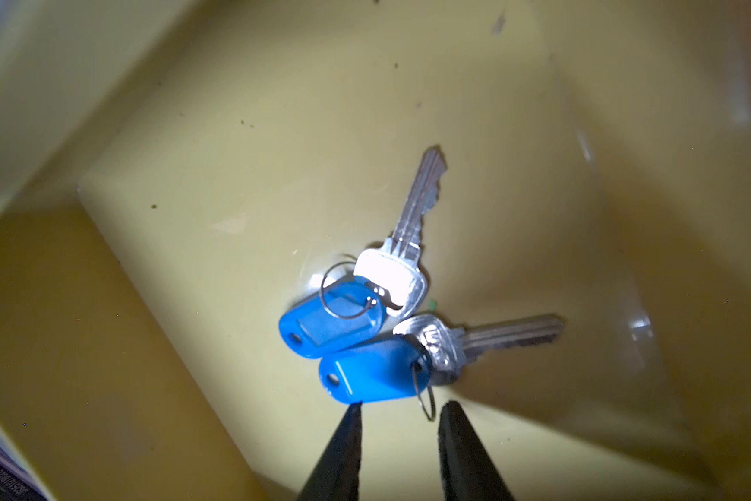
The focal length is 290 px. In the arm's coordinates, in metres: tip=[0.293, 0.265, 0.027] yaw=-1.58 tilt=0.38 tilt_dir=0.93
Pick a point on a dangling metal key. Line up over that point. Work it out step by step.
Dangling metal key: at (388, 265)
Spot straight below the gripper: (414, 399)
Error right in the image ≈ -0.009 m
Error up in the image ≈ 0.045 m
Image right, in the arm's axes = (cos(yaw), sin(yaw)) = (cos(-1.58), sin(-1.58)) = (-0.009, -1.000)
Image up, in the arm's axes = (-sin(yaw), cos(yaw)) = (1.000, -0.009)
Move = error right × image right + error up × image up = -0.009 × (-0.009, -1.000) + 0.045 × (1.000, -0.009) = (0.045, 0.009) m
Target = tip + move = (0.293, 0.265) + (0.045, 0.009) = (0.338, 0.274) m
Length of the move = √(0.045² + 0.009²) = 0.046 m
Lined up already (within 0.02 m)? 0.046 ≥ 0.02, so no
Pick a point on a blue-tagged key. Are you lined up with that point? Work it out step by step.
Blue-tagged key: at (316, 331)
Spot straight below the gripper: (414, 399)
Error right in the image ≈ -0.038 m
Error up in the image ≈ 0.020 m
Image right, in the arm's axes = (cos(yaw), sin(yaw)) = (cos(-1.58), sin(-1.58)) = (-0.009, -1.000)
Image up, in the arm's axes = (-sin(yaw), cos(yaw)) = (1.000, -0.009)
Move = error right × image right + error up × image up = -0.038 × (-0.009, -1.000) + 0.020 × (1.000, -0.009) = (0.020, 0.038) m
Target = tip + move = (0.293, 0.265) + (0.020, 0.038) = (0.313, 0.303) m
Length of the move = √(0.020² + 0.038²) = 0.043 m
Lined up (within 0.02 m)? 0.043 ≥ 0.02, so no
